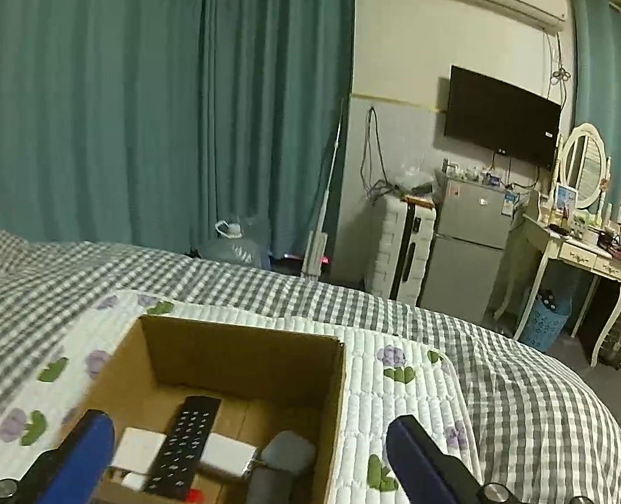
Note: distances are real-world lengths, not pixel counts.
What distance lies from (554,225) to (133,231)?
218.2cm

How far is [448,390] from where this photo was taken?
41.5 cm

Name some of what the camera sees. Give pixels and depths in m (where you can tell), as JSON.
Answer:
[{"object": "pale blue case", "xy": [286, 447], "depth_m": 0.319}, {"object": "open cardboard box", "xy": [330, 419]}, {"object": "black remote", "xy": [185, 441], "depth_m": 0.293}, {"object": "dressing table", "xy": [578, 255]}, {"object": "grey checked bedspread", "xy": [18, 285], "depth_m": 0.420}, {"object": "fridge", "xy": [474, 249], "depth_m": 1.725}]

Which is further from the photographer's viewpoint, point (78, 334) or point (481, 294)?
point (481, 294)

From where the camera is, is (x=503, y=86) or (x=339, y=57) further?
(x=339, y=57)

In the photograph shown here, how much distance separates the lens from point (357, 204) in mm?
2153

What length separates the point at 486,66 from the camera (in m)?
1.73

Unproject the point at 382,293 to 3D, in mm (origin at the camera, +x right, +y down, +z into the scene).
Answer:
(381, 210, 1854)

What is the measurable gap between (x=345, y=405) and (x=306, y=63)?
6.795 feet

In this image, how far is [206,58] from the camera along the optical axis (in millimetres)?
1962

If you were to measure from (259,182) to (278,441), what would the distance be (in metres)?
2.04

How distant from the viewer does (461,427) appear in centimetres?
35.0

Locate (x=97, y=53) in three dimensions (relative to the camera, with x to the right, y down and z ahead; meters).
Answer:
(-0.786, -0.844, 1.096)

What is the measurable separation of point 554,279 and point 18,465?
247.3cm

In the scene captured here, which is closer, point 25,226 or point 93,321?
point 93,321

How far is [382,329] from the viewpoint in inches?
20.73

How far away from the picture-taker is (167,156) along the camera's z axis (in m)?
1.81

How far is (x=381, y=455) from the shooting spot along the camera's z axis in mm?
330
